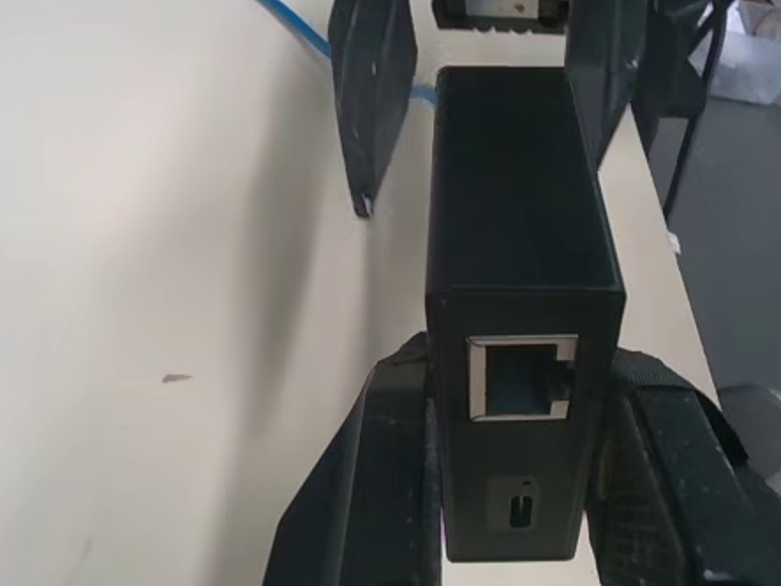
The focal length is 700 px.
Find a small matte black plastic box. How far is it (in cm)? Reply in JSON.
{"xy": [520, 219], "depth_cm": 7.9}
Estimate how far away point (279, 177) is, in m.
0.246
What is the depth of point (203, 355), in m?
0.188
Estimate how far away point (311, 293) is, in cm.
21.4
